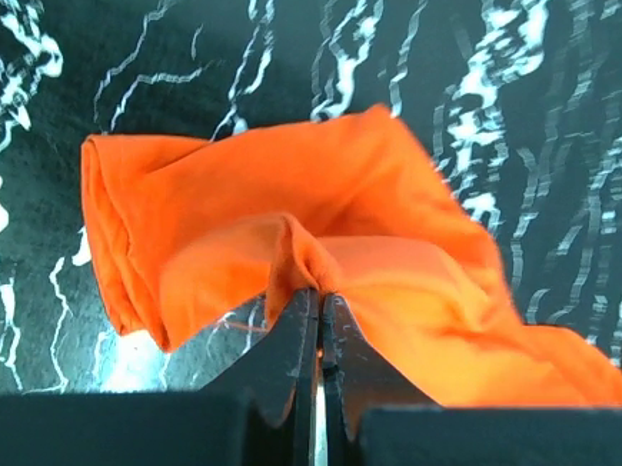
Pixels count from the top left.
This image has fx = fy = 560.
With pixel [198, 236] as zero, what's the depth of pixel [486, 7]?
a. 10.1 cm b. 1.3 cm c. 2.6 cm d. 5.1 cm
a
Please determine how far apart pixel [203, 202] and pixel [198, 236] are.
1.8 cm.
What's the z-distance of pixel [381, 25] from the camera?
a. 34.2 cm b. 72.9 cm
a
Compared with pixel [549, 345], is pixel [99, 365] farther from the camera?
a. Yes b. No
b
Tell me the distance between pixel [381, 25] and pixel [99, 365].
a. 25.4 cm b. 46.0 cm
a
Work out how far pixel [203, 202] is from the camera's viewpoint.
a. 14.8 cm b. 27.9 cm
b
